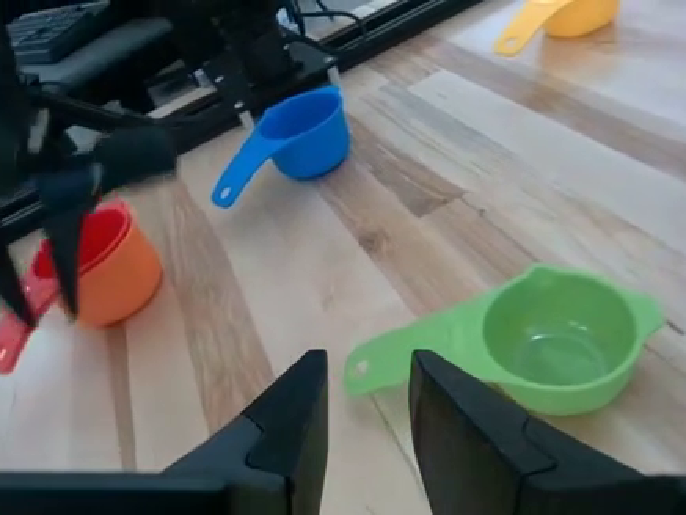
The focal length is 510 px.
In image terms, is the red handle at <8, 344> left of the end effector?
Yes
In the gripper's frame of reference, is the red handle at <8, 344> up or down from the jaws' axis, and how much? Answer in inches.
3.7 in down
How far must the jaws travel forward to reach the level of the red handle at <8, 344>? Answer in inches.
7.9 in
